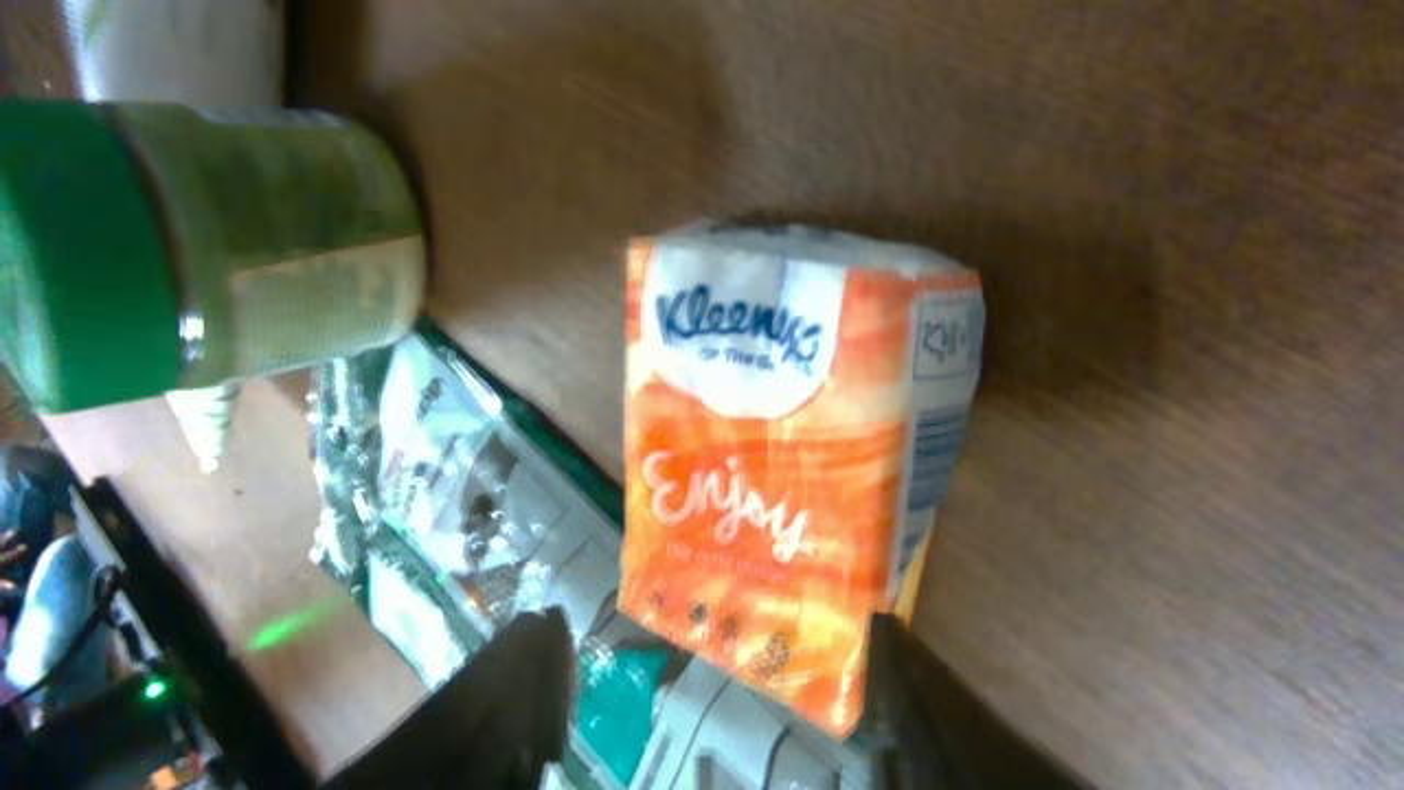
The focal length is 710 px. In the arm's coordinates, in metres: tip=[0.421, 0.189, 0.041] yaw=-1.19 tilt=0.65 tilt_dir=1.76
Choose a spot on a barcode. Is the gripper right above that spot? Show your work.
Barcode: at (937, 420)
Going straight down, the gripper lands at: (775, 584)
Gap right in the picture ≈ 0.017 m
Gap up in the picture ≈ 0.027 m
Picture right, in the arm's axes = (cos(yaw), sin(yaw)) = (cos(-1.19), sin(-1.19)) = (0.372, -0.928)
Picture up, in the arm's axes = (-sin(yaw), cos(yaw)) = (0.928, 0.372)
Move = gap right · picture right + gap up · picture up = 0.017 · (0.372, -0.928) + 0.027 · (0.928, 0.372) = (0.031, -0.006) m
New position = tip + move = (0.421, 0.189) + (0.031, -0.006) = (0.452, 0.183) m
Length of the move = √(0.031² + (-0.006)²) = 0.032 m
Lined up (within 0.02 m)? 0.032 ≥ 0.02, so no
